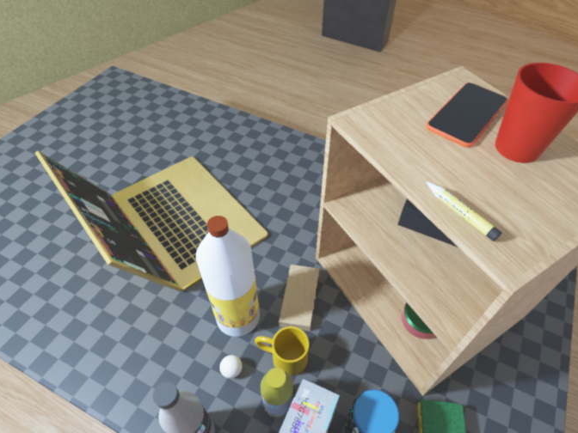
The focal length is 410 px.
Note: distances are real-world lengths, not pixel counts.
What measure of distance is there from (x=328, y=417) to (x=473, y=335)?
0.760 ft

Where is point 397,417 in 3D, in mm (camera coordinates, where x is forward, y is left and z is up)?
(618, -168, -309)

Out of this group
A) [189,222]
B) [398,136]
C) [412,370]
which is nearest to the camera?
[398,136]

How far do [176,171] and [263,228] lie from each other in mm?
298

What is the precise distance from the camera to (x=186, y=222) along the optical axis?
98.8 centimetres

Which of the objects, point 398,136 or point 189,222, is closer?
point 398,136

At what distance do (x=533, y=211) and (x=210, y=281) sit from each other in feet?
1.57

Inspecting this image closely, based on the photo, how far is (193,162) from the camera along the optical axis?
1.12 metres

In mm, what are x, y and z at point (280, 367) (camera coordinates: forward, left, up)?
(744, 14, -275)

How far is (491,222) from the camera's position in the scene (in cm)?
49.6

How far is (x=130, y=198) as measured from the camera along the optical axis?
40.74 inches

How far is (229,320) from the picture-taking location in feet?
2.50

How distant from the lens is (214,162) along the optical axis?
1.14 meters

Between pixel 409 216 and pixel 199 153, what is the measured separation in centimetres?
67.1

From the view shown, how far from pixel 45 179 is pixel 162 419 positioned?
78.6 cm

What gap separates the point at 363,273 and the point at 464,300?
0.28m

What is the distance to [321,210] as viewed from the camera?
798 mm

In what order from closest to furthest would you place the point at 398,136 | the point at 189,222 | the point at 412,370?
the point at 398,136
the point at 412,370
the point at 189,222

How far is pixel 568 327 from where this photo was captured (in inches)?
32.36

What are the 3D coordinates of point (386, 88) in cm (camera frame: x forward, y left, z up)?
(241.7, -58.8, 77.0)

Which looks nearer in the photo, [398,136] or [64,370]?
[398,136]

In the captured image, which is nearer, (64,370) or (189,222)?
(64,370)

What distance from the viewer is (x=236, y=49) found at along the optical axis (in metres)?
2.69
